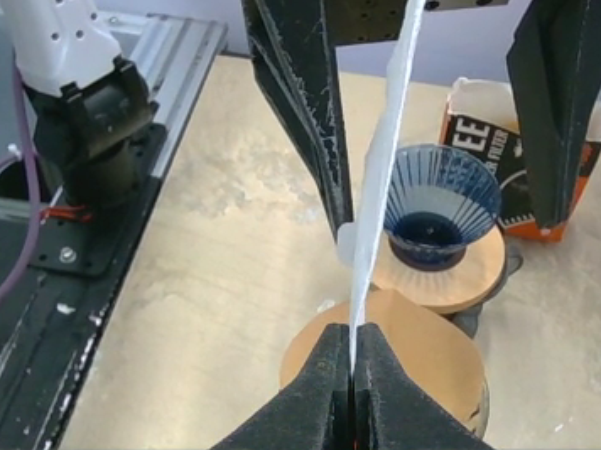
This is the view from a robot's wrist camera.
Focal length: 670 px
**Question:** Which is nearest the camera out of the spot at column 161, row 420 and the spot at column 485, row 53?
**Answer:** Depth-wise, of the spot at column 161, row 420 and the spot at column 485, row 53, the nearer is the spot at column 161, row 420.

**Question:** Tell me how far into the scene the spot at column 37, row 300 sits, measured from the camera.
**Answer:** Measured from the camera, the spot at column 37, row 300 is 22.5 inches away.

**Question:** Depth reading at the spot at column 510, row 368?
**Answer:** The range from the camera to the spot at column 510, row 368 is 21.3 inches.

**Question:** Estimate, in the real 3D scene, the distance from the spot at column 161, row 420 to the spot at column 37, row 300.
**Answer:** The real-world distance between the spot at column 161, row 420 and the spot at column 37, row 300 is approximately 6.1 inches.

**Question:** Can you measure the spot at column 510, row 368 to the spot at column 421, row 34?
**Answer:** The vector from the spot at column 510, row 368 to the spot at column 421, row 34 has a length of 16.8 inches.

**Question:** How do the spot at column 421, row 34 and the spot at column 142, row 192 compare, which is closer to the camera?
**Answer:** Of the two, the spot at column 421, row 34 and the spot at column 142, row 192, the one nearest the camera is the spot at column 142, row 192.

**Question:** Distance, the spot at column 142, row 192 to the spot at column 485, row 53?
**Answer:** Between the spot at column 142, row 192 and the spot at column 485, row 53, the distance is 17.1 inches.

